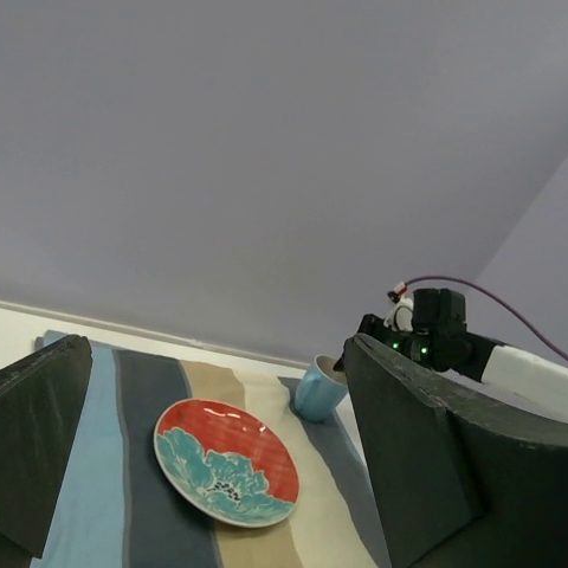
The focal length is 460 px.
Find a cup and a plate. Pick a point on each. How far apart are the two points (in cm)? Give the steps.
Cup: at (322, 387), depth ≈ 79.5 cm
Plate: at (220, 456), depth ≈ 64.9 cm
Difference across the image ≈ 18.3 cm
Depth difference = 79.5 − 64.9 = 14.6 cm
Straight-line distance = √(difference across the image² + depth difference²) = √(18.3² + 14.6²) = 23.4 cm
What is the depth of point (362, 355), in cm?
13.3
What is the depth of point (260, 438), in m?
0.705
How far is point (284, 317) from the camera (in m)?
0.945
